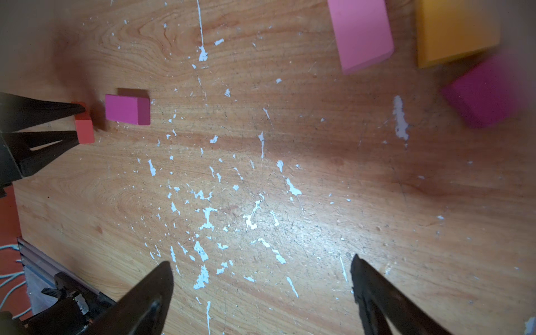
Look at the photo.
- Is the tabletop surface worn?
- Yes, it has many pale chips and scratches.
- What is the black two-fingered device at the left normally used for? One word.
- Gripping
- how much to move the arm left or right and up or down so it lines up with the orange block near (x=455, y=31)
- Right by 4.0 inches, then up by 4.0 inches.
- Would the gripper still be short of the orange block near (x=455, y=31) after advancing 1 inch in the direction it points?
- Yes.
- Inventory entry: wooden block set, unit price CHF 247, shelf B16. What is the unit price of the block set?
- CHF 247
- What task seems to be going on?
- Robot grippers handling colored blocks
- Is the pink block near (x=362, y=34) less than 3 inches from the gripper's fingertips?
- No.
